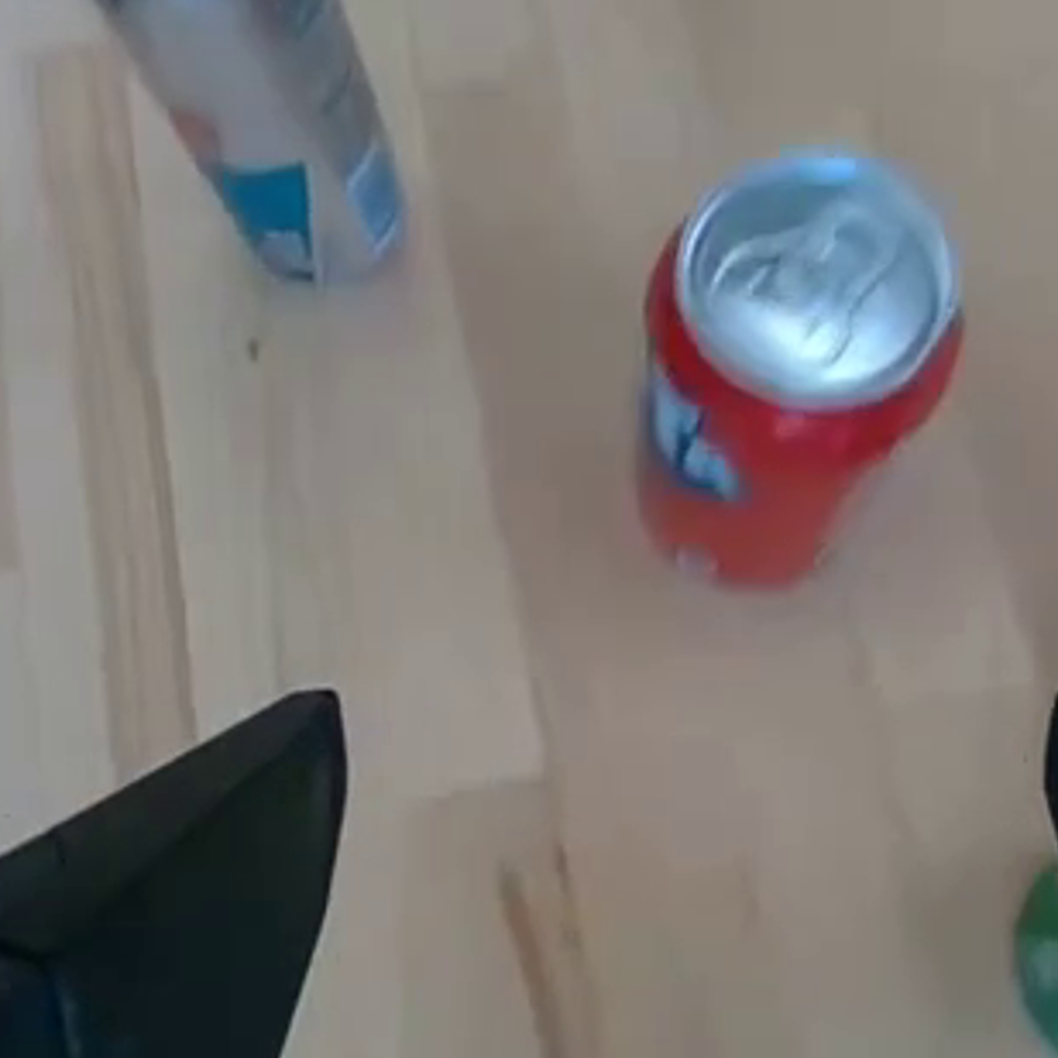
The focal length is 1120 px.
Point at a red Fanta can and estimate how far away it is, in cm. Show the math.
Location: (802, 297)
Edge pixels: (651, 363), (949, 377)
Size in pixels = √((949 - 651)² + (377 - 363)²) = 298 px
True size ≈ 5.7 cm
Distance from the camera = focal length × true size / size in pixels = 1120 × 5.7 / 298 = 21.4 cm
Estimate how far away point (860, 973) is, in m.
0.291
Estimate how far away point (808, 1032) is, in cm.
28.8
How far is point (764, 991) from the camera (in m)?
0.291
